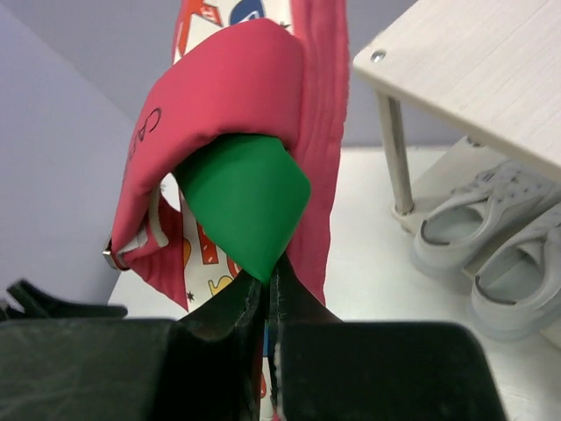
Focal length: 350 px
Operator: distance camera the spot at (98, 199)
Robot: ~74.1 cm
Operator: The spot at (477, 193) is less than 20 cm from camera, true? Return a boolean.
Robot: false
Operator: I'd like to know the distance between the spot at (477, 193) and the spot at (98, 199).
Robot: ~71.0 cm
